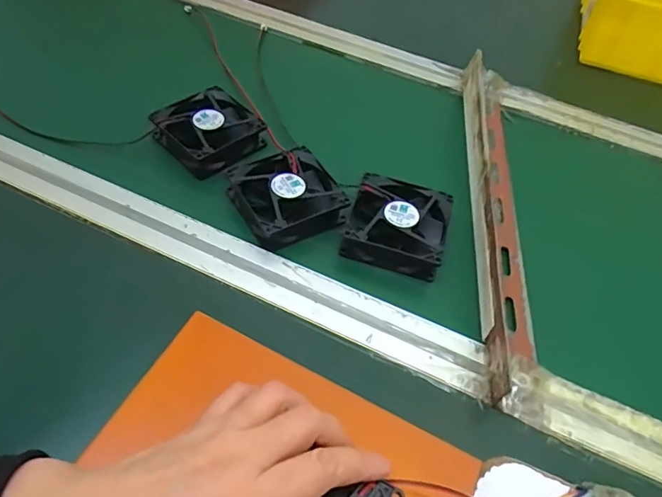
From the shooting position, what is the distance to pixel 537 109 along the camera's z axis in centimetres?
56.6

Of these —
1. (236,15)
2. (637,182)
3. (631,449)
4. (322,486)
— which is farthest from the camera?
(236,15)

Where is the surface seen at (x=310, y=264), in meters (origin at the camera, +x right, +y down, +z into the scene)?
(-0.017, 0.013, 0.430)

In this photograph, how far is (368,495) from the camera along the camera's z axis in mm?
261

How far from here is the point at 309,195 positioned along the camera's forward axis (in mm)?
427

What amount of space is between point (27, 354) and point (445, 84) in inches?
22.72

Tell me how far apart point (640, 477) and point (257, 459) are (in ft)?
0.829

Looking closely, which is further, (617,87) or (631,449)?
(617,87)

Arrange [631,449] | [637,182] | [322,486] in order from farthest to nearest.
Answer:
[637,182]
[631,449]
[322,486]

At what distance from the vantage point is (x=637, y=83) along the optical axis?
0.658 meters

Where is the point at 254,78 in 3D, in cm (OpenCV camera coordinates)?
(-8.2, -18.1, 54.4)

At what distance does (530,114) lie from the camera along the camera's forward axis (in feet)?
1.839

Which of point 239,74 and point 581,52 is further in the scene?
point 581,52

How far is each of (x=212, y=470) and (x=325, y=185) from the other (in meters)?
0.272

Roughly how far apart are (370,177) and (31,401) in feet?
1.666

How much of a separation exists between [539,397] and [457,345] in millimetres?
62

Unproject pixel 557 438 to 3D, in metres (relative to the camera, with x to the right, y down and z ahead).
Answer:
(0.147, 0.124, 0.341)

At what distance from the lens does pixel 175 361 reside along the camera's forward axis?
0.321 metres

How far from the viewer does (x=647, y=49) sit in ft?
1.985

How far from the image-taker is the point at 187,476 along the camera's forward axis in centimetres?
23.1

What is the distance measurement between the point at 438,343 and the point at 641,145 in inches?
13.60

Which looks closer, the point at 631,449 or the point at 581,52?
the point at 631,449

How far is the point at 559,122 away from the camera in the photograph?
1.835 ft
